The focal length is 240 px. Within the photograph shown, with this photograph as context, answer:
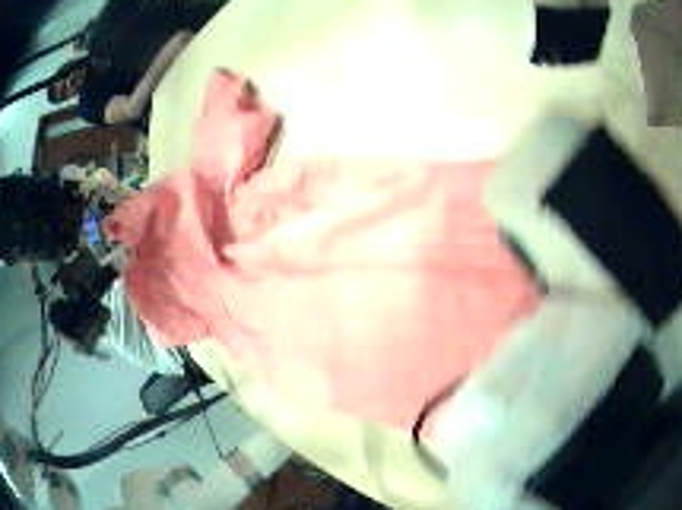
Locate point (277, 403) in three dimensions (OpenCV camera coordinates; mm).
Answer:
(-111, 235, 342)

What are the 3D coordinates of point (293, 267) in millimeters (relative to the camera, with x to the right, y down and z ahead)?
(-40, 10, 202)

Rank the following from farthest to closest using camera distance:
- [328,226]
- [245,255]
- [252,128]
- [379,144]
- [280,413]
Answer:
[280,413], [245,255], [252,128], [328,226], [379,144]

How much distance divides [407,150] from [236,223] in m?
0.19

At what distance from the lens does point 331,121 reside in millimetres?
165

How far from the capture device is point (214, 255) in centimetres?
26.3

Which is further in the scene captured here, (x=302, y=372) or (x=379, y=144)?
(x=302, y=372)

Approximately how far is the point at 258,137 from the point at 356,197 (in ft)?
0.40

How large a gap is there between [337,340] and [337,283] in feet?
0.16

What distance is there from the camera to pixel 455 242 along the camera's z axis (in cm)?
11.6

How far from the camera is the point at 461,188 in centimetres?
11.0

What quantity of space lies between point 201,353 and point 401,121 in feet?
2.20

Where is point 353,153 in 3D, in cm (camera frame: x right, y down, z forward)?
(0.7, -6.8, 15.6)

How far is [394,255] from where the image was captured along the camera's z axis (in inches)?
5.56

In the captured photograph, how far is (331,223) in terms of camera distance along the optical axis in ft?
0.55

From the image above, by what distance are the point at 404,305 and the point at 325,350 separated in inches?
3.66

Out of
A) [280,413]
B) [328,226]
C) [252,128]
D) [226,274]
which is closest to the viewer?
[328,226]

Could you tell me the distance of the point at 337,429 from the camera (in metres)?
0.26

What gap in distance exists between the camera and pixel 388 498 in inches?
9.61

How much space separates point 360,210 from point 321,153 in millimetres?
56

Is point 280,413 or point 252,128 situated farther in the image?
point 280,413

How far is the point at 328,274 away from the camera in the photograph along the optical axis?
0.18 m
